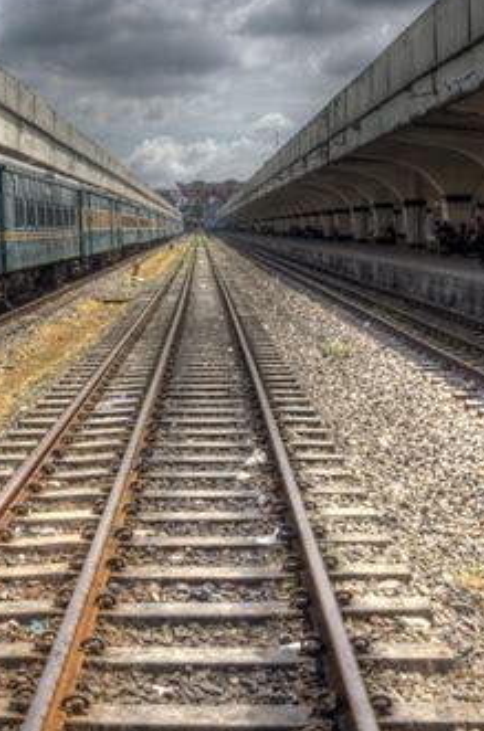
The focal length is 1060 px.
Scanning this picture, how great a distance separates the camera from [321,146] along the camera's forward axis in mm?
50780

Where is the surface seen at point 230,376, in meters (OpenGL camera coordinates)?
(-0.17, -0.16, -15.01)

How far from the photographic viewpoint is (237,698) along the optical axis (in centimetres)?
481

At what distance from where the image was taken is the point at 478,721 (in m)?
4.61

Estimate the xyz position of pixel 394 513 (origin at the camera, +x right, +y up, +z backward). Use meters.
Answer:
(1.13, -1.11, -8.12)

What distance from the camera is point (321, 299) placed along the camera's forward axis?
97.0 ft

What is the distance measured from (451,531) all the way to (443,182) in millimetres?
37199

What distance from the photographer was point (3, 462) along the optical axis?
31.3 feet

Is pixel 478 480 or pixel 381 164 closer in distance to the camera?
pixel 478 480

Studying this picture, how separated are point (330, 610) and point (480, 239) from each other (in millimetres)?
29058

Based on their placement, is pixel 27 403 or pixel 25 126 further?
pixel 25 126

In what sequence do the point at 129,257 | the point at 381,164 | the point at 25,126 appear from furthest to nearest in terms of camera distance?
the point at 129,257
the point at 381,164
the point at 25,126

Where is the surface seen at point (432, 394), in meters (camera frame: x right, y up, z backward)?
(2.38, -0.36, -13.70)

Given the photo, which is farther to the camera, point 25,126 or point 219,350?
point 25,126

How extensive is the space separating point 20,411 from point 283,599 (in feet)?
22.9

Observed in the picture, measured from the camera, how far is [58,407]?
1242 centimetres

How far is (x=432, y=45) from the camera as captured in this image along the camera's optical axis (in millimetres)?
27975

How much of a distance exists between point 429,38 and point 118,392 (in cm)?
1832

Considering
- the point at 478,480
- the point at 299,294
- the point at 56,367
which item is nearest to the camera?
the point at 478,480

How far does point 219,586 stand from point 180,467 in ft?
10.4

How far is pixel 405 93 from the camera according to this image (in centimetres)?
3164

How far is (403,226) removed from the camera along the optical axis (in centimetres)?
5694

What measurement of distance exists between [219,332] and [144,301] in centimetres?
866
